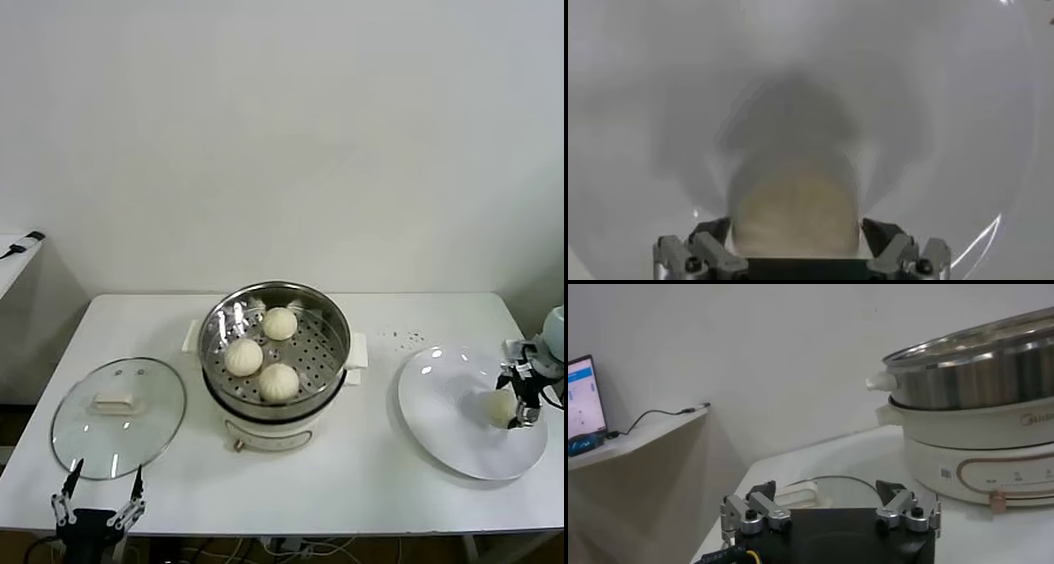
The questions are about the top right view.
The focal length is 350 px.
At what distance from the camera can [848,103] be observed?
24.3 cm

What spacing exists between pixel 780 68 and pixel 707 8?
0.062 m

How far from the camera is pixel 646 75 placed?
22.0cm

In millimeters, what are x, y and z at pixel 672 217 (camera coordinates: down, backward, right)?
(54, -236, -97)

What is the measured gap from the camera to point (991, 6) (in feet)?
0.829

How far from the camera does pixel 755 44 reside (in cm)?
23.1

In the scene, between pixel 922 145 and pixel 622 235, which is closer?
pixel 622 235

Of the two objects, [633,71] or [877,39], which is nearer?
[633,71]

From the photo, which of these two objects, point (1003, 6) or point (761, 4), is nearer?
point (761, 4)

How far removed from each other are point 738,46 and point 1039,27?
217 millimetres

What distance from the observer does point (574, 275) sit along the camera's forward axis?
21.9 centimetres

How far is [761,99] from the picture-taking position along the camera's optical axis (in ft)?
0.766

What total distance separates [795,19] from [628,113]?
0.127m

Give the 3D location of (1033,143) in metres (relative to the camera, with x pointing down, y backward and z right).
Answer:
(0.002, -0.270, 0.163)

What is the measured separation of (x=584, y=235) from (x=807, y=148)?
0.163 m

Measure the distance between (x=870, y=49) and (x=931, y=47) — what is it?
0.138 feet

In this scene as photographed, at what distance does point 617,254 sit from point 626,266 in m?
0.010

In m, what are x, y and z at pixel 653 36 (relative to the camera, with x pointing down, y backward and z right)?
(-0.067, -0.218, -0.103)

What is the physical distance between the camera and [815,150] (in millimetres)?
254

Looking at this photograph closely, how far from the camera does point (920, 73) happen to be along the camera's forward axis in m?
0.249

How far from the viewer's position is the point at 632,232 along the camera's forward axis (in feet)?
0.736
